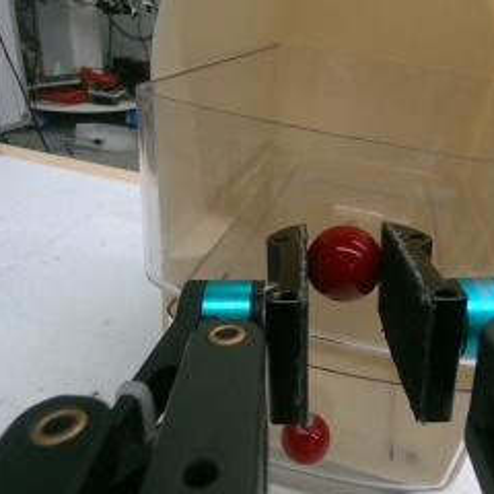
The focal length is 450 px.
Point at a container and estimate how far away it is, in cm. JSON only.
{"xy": [309, 138], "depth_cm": 12.2}
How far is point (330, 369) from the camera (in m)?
0.152
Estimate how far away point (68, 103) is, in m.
2.575
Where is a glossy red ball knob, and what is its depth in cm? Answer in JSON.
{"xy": [344, 250], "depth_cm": 9.8}
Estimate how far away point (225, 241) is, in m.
0.148
